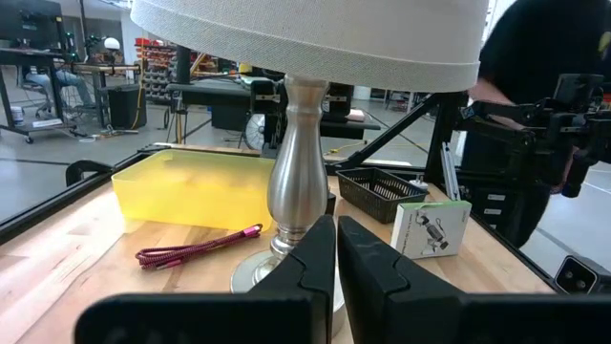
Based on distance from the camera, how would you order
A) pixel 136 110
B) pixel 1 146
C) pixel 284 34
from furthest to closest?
pixel 136 110
pixel 1 146
pixel 284 34

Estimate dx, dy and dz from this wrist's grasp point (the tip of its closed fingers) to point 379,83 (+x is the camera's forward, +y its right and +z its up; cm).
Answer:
(5.2, 2.7, 6.7)

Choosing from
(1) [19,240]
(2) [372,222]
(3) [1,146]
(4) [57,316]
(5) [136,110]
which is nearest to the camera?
(4) [57,316]

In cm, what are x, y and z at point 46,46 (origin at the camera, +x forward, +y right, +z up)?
(343.5, -293.9, 144.6)

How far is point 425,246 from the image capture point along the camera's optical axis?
0.438 metres

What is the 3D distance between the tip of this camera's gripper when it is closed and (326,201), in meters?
0.205

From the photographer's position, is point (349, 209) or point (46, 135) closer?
point (349, 209)

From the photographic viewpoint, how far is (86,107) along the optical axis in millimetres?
3758

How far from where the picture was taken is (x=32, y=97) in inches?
140.70

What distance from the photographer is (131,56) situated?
13.698ft

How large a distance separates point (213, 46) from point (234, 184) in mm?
428

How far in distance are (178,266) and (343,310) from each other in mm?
196

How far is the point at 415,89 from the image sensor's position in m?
0.170

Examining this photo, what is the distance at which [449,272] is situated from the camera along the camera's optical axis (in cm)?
41.4

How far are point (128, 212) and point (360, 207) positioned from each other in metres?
0.389

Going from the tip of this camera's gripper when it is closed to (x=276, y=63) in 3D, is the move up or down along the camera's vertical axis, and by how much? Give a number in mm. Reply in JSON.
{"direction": "up", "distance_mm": 75}

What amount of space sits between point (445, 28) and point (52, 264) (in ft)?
1.447

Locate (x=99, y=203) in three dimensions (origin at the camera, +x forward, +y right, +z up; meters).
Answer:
(0.501, -0.341, -0.045)

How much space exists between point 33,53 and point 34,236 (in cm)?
417.5

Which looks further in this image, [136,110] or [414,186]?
[136,110]

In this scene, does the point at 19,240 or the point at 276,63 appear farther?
the point at 19,240

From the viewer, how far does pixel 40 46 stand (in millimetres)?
3409

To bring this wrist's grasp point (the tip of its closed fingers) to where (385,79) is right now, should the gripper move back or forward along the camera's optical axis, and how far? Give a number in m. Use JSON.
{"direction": "forward", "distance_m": 0.052}

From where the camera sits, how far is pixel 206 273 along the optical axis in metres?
0.349

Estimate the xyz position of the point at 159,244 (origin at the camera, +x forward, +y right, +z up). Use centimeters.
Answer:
(40.5, -19.5, -9.1)

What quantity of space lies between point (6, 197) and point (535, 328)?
9.556ft

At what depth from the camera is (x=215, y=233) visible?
44.2 centimetres
